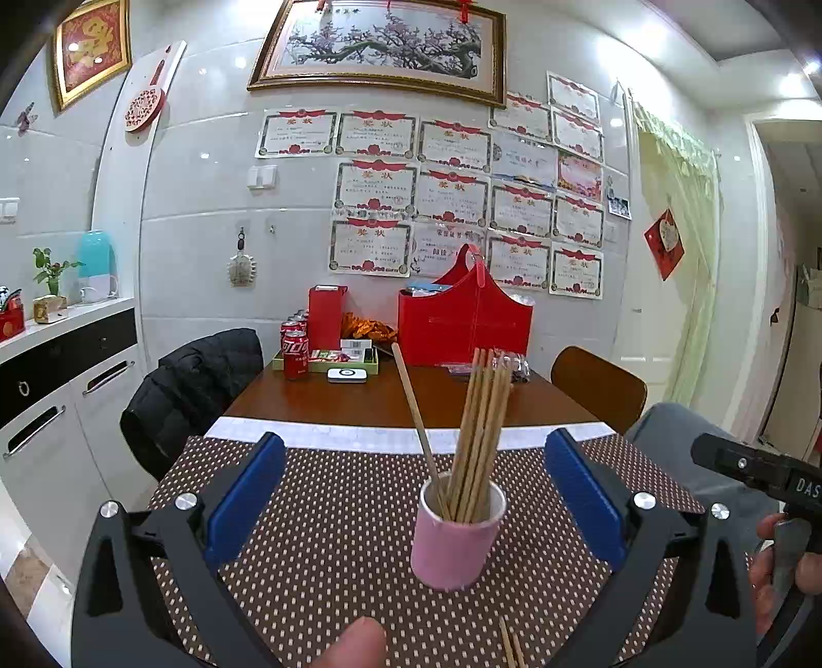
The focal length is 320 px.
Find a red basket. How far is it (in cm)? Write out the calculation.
Pixel: (441, 328)
Edge pixels: (398, 309), (510, 298)
Size in pixels = sqrt((510 - 398)**2 + (309 - 298)**2) = 113 px
Actual size ~ 33.5 cm
Distance from the camera = focal length * actual size / size in pixels = 320 * 33.5 / 113 = 94.9 cm
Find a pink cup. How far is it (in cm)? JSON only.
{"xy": [449, 553], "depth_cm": 23.6}
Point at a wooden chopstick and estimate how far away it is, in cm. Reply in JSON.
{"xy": [437, 493], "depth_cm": 28.4}
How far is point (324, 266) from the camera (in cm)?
100.9
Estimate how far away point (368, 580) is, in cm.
25.8
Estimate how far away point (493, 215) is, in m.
1.037
